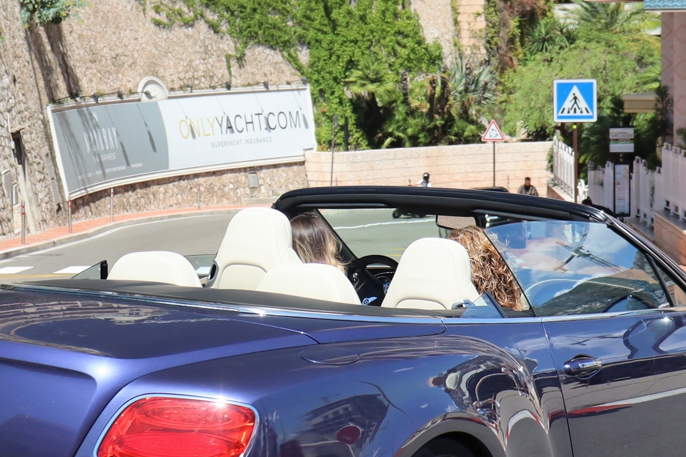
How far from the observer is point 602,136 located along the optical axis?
39.3m

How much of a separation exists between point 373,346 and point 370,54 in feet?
177

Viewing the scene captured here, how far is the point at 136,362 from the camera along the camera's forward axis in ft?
13.1

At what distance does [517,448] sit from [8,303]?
165 centimetres

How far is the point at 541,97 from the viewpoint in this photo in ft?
185

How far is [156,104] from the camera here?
49981 mm

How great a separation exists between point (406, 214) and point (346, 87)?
167ft

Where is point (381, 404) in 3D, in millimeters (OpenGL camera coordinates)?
(109, -493, -4213)

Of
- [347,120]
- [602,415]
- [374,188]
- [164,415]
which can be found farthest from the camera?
[347,120]

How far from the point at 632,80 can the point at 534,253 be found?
50459 mm

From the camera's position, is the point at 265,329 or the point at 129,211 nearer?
the point at 265,329

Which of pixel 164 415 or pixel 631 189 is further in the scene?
pixel 631 189

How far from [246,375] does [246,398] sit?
10cm

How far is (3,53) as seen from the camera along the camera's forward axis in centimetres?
4142

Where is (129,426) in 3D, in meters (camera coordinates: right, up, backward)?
(-0.55, -0.51, -3.88)

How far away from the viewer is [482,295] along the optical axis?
17.2 feet

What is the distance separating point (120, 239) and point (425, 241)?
3140 cm

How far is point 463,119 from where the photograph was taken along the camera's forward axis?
188 feet

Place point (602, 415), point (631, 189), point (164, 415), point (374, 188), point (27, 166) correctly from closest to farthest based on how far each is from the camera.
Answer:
point (164, 415)
point (602, 415)
point (374, 188)
point (631, 189)
point (27, 166)

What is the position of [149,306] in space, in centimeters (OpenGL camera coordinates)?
(-59, -24, -462)

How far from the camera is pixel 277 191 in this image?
53833 millimetres

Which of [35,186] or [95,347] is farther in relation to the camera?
[35,186]

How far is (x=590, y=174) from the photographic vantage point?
36649 millimetres
